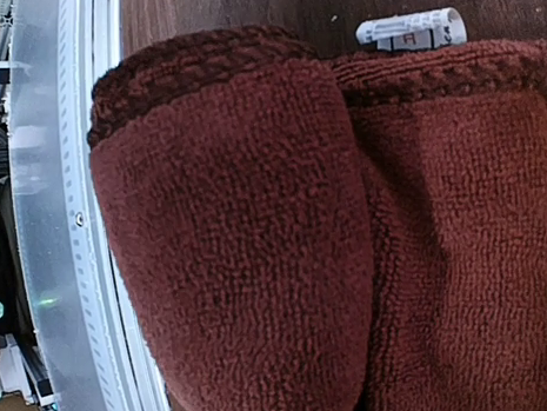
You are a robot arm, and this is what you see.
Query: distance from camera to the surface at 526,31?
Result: 0.062 m
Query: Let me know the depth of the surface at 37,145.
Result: 0.381 m
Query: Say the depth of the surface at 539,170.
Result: 0.055 m
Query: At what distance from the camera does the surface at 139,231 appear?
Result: 0.066 m
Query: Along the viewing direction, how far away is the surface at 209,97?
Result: 0.064 m
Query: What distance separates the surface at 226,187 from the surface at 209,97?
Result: 0.015 m
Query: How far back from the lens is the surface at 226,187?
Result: 0.063 m
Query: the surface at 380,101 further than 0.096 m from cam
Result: no
